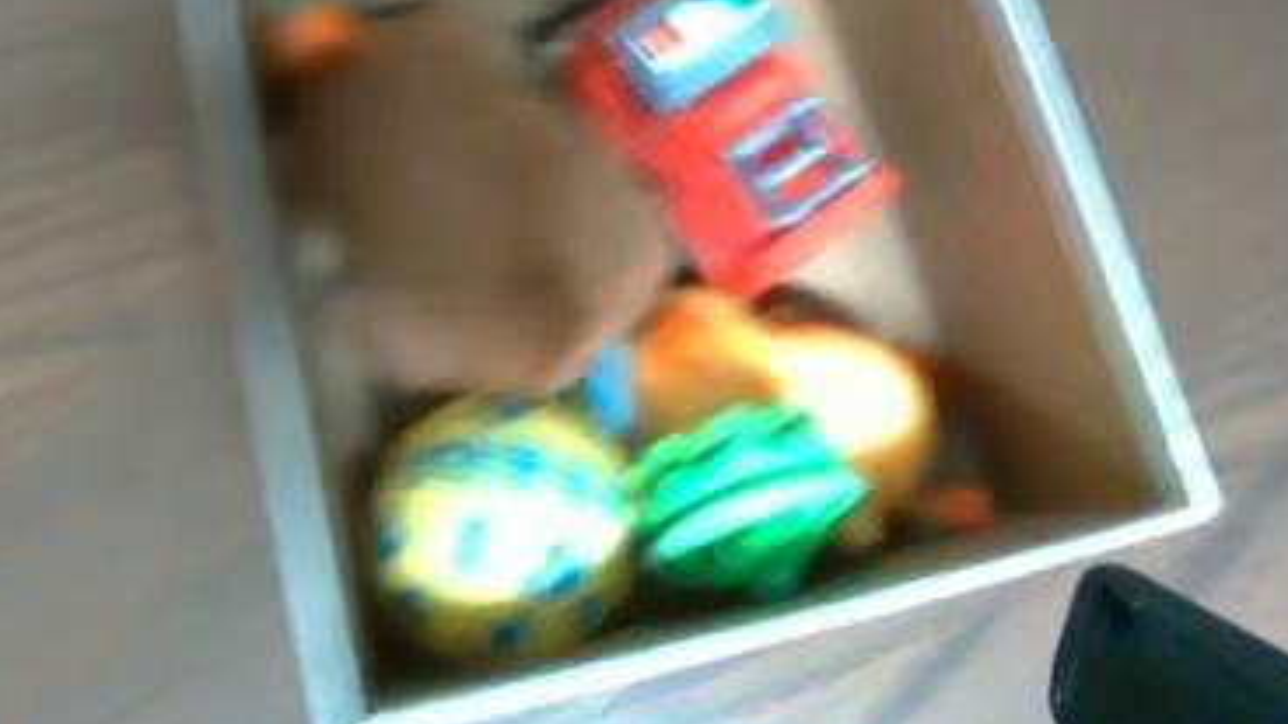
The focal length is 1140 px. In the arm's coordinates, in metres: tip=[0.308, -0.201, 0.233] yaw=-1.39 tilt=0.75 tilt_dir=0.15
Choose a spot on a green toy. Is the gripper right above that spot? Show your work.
Green toy: pixel (729, 494)
Going straight down, the gripper lands at: (472, 593)
Gap right in the picture ≈ 0.058 m
Gap up in the picture ≈ 0.021 m
Picture right, in the arm's axes = (cos(yaw), sin(yaw)) = (cos(-1.39), sin(-1.39)) = (0.180, -0.984)
Picture up, in the arm's axes = (-sin(yaw), cos(yaw)) = (0.984, 0.180)
Move = gap right × picture right + gap up × picture up = 0.058 × (0.180, -0.984) + 0.021 × (0.984, 0.180) = (0.031, -0.053) m
Target = tip + move = (0.308, -0.201) + (0.031, -0.053) = (0.339, -0.254) m
Length of the move = √(0.031² + (-0.053)²) = 0.061 m
Lined up (within 0.02 m)? 0.061 ≥ 0.02, so no
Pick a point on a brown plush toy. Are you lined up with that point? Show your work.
Brown plush toy: pixel (474, 208)
Going straight down, the gripper lands at: (472, 593)
Gap right in the picture ≈ -0.001 m
Gap up in the picture ≈ 0.085 m
Picture right, in the arm's axes = (cos(yaw), sin(yaw)) = (cos(-1.39), sin(-1.39)) = (0.180, -0.984)
Picture up, in the arm's axes = (-sin(yaw), cos(yaw)) = (0.984, 0.180)
Move = gap right × picture right + gap up × picture up = -0.001 × (0.180, -0.984) + 0.085 × (0.984, 0.180) = (0.083, 0.016) m
Target = tip + move = (0.308, -0.201) + (0.083, 0.016) = (0.391, -0.185) m
Length of the move = √(0.083² + 0.016²) = 0.085 m
Lined up (within 0.02 m)? 0.085 ≥ 0.02, so no
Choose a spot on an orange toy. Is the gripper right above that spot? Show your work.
Orange toy: pixel (824, 382)
Going straight down, the gripper lands at: (472, 593)
Gap right in the picture ≈ 0.089 m
Gap up in the picture ≈ 0.051 m
Picture right, in the arm's axes = (cos(yaw), sin(yaw)) = (cos(-1.39), sin(-1.39)) = (0.180, -0.984)
Picture up, in the arm's axes = (-sin(yaw), cos(yaw)) = (0.984, 0.180)
Move = gap right × picture right + gap up × picture up = 0.089 × (0.180, -0.984) + 0.051 × (0.984, 0.180) = (0.066, -0.078) m
Target = tip + move = (0.308, -0.201) + (0.066, -0.078) = (0.374, -0.279) m
Length of the move = √(0.066² + (-0.078)²) = 0.102 m
Lined up (within 0.02 m)? 0.102 ≥ 0.02, so no
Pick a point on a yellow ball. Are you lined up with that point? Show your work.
Yellow ball: pixel (498, 522)
Going straight down, the gripper lands at: (472, 593)
Gap right in the picture ≈ 0.006 m
Gap up in the picture ≈ 0.015 m
Picture right, in the arm's axes = (cos(yaw), sin(yaw)) = (cos(-1.39), sin(-1.39)) = (0.180, -0.984)
Picture up, in the arm's axes = (-sin(yaw), cos(yaw)) = (0.984, 0.180)
Move = gap right × picture right + gap up × picture up = 0.006 × (0.180, -0.984) + 0.015 × (0.984, 0.180) = (0.016, -0.003) m
Target = tip + move = (0.308, -0.201) + (0.016, -0.003) = (0.324, -0.204) m
Length of the move = √(0.016² + (-0.003)²) = 0.016 m
Lined up (within 0.02 m)? 0.016 < 0.02, so yes
